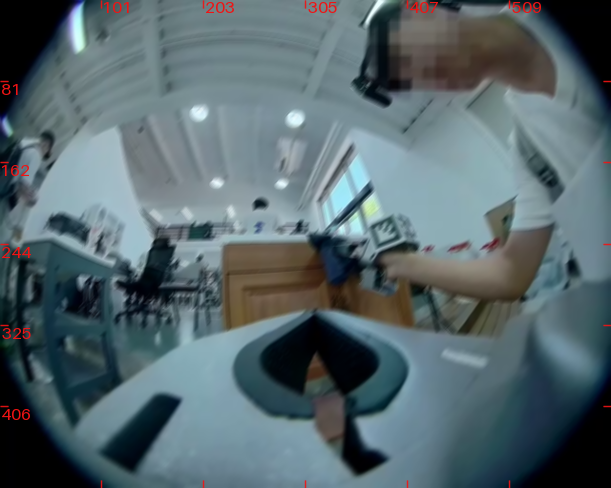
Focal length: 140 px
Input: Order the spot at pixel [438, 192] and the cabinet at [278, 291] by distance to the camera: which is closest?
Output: The cabinet at [278, 291]
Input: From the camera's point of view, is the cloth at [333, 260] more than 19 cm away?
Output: Yes
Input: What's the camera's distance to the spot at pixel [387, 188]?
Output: 282 cm
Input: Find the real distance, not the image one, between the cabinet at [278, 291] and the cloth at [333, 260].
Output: 15 cm
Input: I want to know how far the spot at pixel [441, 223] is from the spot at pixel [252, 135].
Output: 648 cm
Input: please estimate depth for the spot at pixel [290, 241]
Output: 38 cm
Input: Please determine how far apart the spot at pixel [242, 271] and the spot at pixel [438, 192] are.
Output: 275 cm
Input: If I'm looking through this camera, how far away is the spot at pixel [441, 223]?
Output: 176 cm
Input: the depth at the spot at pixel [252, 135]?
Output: 469 cm
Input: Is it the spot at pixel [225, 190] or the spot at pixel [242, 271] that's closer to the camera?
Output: The spot at pixel [242, 271]
